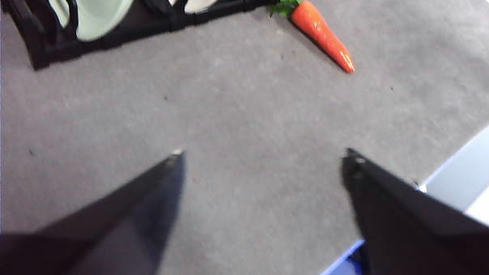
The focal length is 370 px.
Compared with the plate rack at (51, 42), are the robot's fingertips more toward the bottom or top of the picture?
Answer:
Bottom.
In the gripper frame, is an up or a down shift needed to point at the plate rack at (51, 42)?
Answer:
Down.
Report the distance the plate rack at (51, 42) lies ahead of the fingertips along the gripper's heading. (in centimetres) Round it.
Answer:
About 31 cm.
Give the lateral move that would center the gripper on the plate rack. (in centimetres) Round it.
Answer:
Left: 25 cm.
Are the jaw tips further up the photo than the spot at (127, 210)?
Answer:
Yes.
